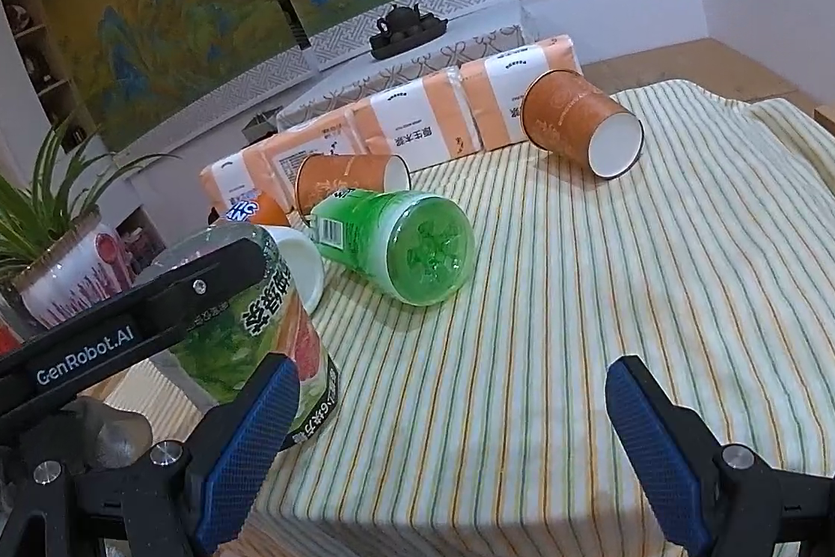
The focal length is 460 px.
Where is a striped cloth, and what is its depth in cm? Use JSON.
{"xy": [749, 260], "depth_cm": 20.7}
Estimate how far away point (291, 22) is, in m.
1.685
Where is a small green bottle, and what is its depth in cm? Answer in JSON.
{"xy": [408, 240], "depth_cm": 25.4}
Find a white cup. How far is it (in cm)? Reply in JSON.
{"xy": [300, 254], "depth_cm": 30.6}
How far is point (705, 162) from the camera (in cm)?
29.6
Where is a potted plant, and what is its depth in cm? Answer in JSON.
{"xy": [72, 264], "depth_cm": 38.3}
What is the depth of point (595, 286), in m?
0.245
